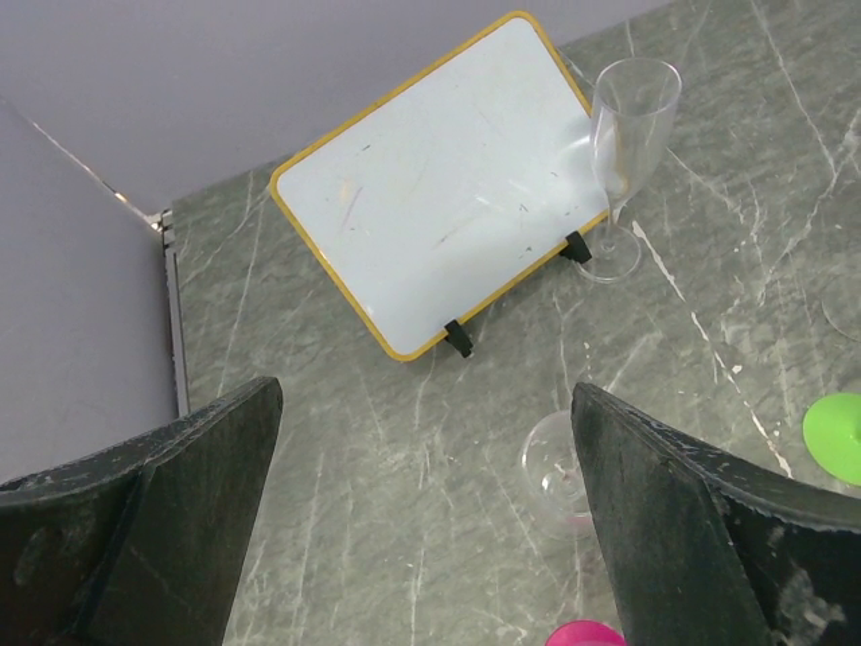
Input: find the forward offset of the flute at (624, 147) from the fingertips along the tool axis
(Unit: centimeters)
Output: Roughly 25.0 centimeters ahead of the tips.
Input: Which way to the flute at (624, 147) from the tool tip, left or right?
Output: I'd say right.
